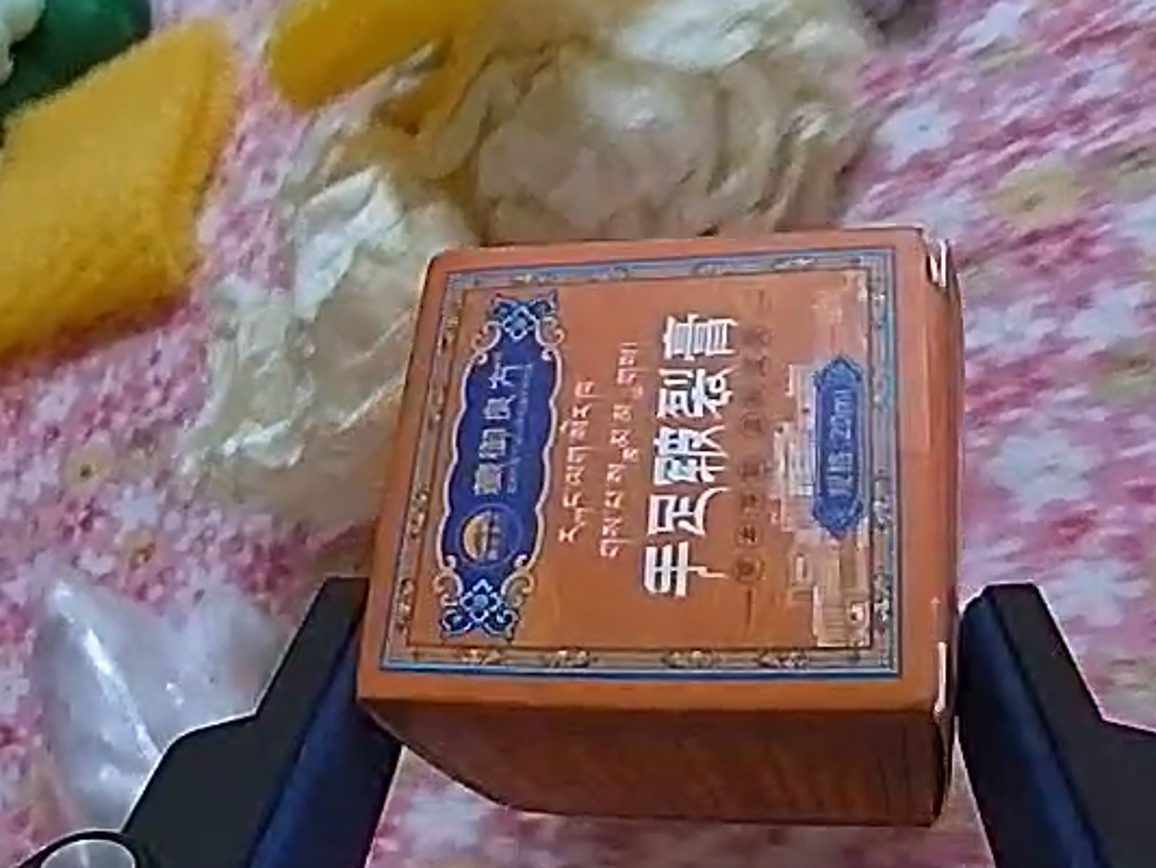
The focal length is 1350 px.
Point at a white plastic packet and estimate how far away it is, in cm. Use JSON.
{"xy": [126, 675], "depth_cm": 17.0}
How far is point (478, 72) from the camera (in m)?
0.194
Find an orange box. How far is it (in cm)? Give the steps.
Position in the image: (669, 508)
Edges: (385, 517), (953, 528)
Size in pixels = √((953 − 385)² + (528 − 517)²) = 568 px
Real size ≈ 4.7 cm
Distance = focal length × real size / size in pixels = 1350 × 4.7 / 568 = 11.2 cm
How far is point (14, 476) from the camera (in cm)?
25.1
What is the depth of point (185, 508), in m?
0.226
